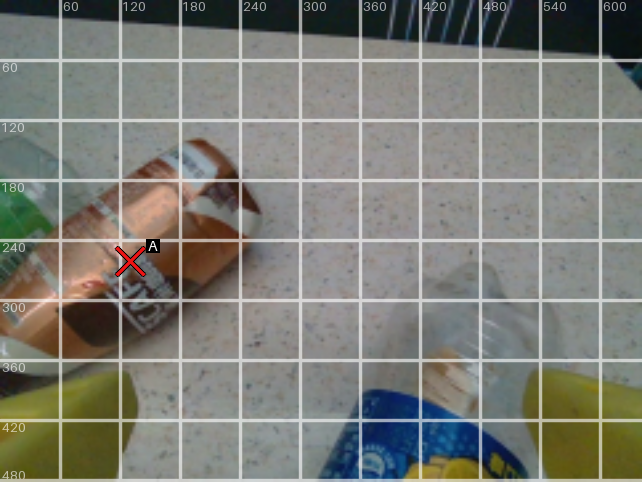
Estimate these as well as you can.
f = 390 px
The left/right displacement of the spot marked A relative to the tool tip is 7.7 cm left.
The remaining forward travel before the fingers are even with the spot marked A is 6.7 cm.
